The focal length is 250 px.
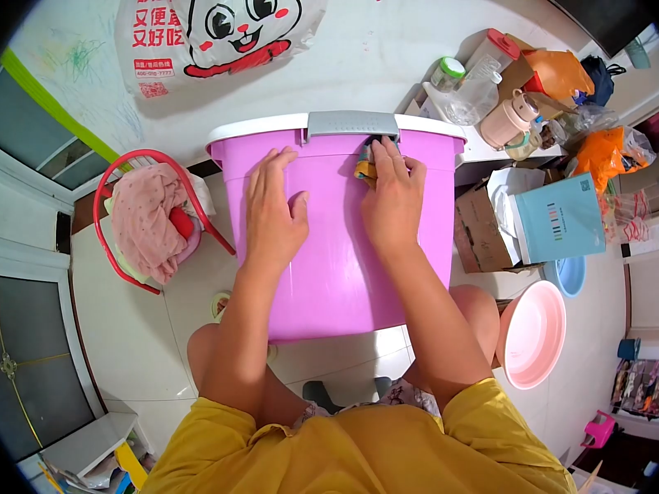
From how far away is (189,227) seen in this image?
2.035 ft

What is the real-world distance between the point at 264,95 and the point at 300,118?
385mm

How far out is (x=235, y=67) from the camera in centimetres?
29.3

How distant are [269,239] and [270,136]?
145 millimetres

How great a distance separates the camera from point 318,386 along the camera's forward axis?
2.536 feet

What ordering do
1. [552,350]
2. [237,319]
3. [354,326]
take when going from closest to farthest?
[237,319], [354,326], [552,350]

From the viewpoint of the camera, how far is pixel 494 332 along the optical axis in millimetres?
357

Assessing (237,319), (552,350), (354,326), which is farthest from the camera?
(552,350)

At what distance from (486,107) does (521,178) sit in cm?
49.1

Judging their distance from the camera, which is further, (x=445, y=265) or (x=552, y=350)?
(x=552, y=350)

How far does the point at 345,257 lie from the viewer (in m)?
0.336

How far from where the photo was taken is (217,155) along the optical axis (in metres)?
0.308

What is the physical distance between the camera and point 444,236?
37.3 cm

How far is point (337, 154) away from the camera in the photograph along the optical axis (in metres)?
0.323

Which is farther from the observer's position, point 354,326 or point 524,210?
point 524,210

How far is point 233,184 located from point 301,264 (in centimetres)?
14.5

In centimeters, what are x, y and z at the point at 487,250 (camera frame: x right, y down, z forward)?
(53.3, 1.1, 73.9)

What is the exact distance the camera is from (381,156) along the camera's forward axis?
0.938ft

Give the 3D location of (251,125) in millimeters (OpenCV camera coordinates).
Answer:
(-101, -156, 288)

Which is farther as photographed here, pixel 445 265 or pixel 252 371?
pixel 445 265

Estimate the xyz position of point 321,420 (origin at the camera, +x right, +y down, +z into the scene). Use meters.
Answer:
(-0.014, 0.252, 0.304)

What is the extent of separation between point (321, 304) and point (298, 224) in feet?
0.397

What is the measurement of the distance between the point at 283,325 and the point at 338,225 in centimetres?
16.2
